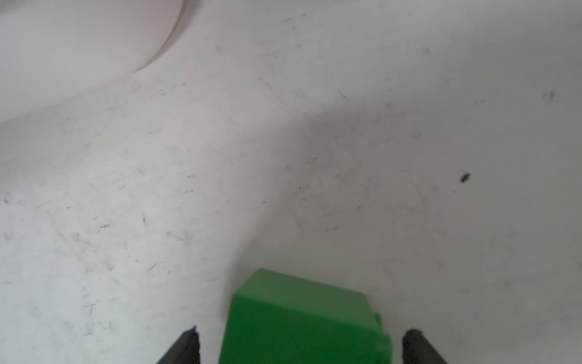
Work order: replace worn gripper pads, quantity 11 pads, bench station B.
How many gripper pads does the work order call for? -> 11 pads
Distance of pixel x=101, y=248 from the lens? -> Around 4.8 inches.
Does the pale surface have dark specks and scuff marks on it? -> Yes, it is marked with dark specks and scuffs.
Find the distance between the spot at x=2, y=37 and pixel x=261, y=15. -> Around 3.1 inches.
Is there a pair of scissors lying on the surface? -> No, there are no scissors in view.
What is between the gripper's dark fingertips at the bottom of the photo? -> A green object
I wonder if the spot at x=2, y=37 is further away from the camera than the spot at x=485, y=182. -> Nope.
